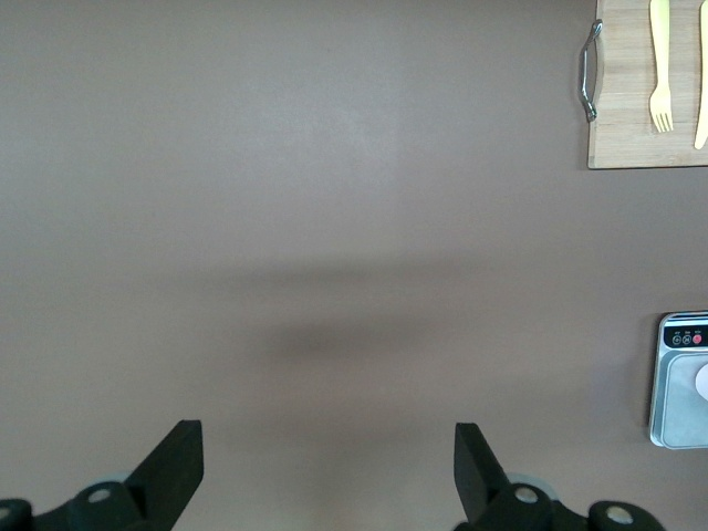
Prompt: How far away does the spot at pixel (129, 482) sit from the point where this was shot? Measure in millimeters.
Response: 116 mm

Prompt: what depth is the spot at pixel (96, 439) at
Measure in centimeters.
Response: 60.7 cm

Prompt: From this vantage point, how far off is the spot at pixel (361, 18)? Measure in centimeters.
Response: 51.7 cm

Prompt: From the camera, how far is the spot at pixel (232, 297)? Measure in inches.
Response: 22.7 in

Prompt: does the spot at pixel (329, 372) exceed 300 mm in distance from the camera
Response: Yes

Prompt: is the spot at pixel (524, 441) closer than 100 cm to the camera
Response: Yes

